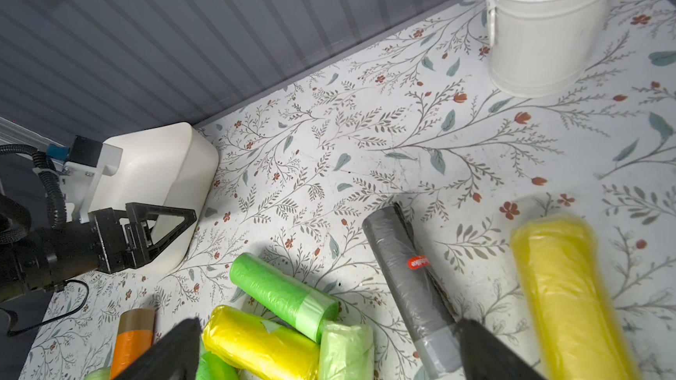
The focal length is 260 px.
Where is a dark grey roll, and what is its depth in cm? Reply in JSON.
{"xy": [406, 268], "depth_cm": 25.0}
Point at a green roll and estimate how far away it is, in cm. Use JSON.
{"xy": [295, 301], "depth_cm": 28.8}
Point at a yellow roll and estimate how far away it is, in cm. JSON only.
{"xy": [591, 369], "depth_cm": 17.2}
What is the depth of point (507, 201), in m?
0.273
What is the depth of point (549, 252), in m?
0.203
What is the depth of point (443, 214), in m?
0.295
